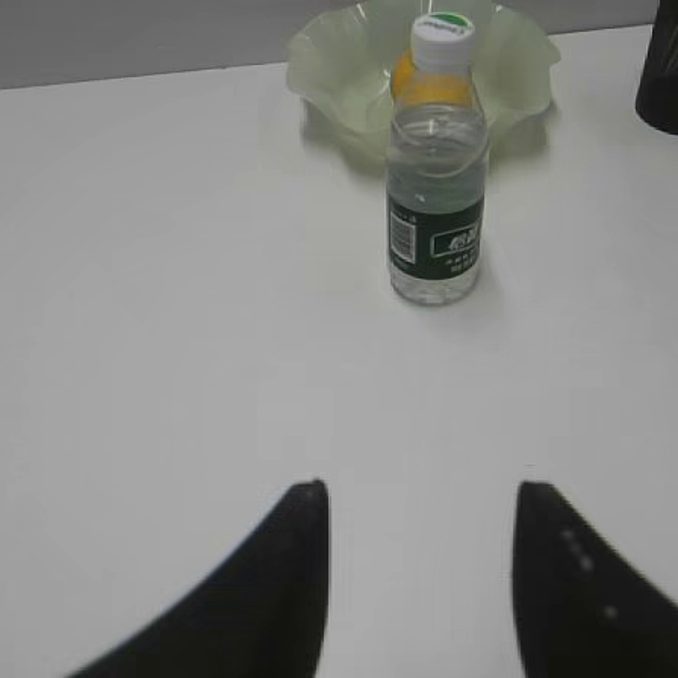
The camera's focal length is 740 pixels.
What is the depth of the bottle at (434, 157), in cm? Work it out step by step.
True span: about 5.3 cm
Edge pixels: (389, 154), (486, 162)
Apparent span = sqrt((486 - 389)^2 + (162 - 154)^2) = 97 px
Distance = focal length * true span / apparent span = 740 * 5.3 / 97 = 40.4 cm
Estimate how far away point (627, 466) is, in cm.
39.5
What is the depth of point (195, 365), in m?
0.443
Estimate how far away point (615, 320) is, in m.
0.465
